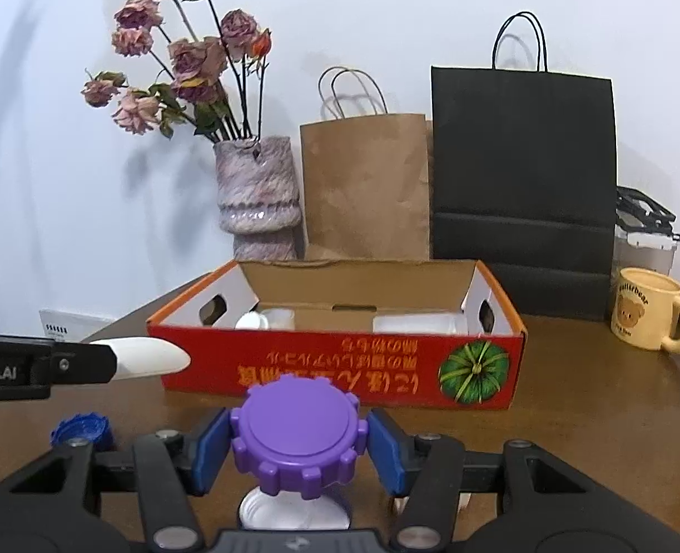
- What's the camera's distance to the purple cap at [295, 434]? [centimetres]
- 12.7cm
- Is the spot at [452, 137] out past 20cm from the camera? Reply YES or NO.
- YES
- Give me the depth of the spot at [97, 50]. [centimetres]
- 75.0cm
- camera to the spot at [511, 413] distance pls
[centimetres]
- 31.5cm
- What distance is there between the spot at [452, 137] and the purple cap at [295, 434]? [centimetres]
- 47.5cm
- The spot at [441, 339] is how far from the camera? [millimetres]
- 307mm
